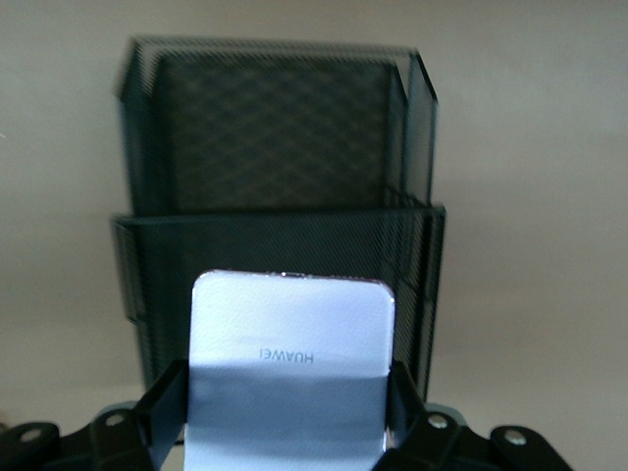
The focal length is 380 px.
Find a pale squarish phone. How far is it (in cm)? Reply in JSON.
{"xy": [290, 350], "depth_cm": 13.6}
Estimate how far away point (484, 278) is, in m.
0.497
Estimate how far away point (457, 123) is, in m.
0.437
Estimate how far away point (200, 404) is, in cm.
13.8
